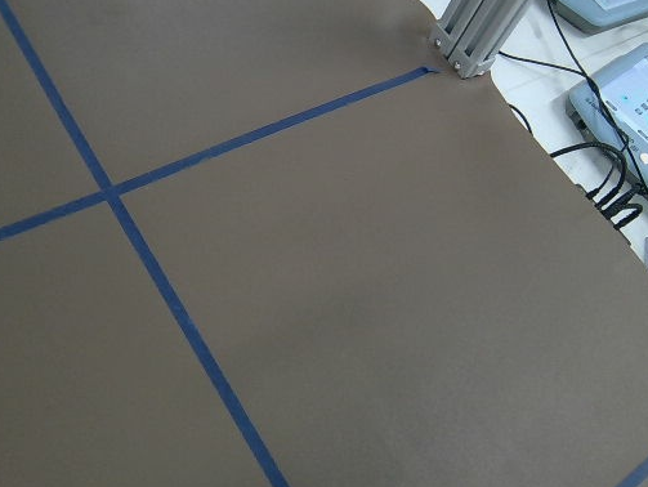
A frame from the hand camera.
Find the real distance, not the image one, between the spot at pixel 473,175 and the spot at pixel 56,65.
Options: 17.8 centimeters | 38.6 centimeters
38.6 centimeters

Who's closer to the camera, the spot at pixel 473,175 or the spot at pixel 432,451?
Options: the spot at pixel 473,175 | the spot at pixel 432,451
the spot at pixel 432,451

Farther one, the spot at pixel 56,65 or the spot at pixel 443,66?
Options: the spot at pixel 56,65 | the spot at pixel 443,66
the spot at pixel 443,66

The spot at pixel 477,427: more than 20 centimeters from the lens or not?
Options: No | Yes
Yes

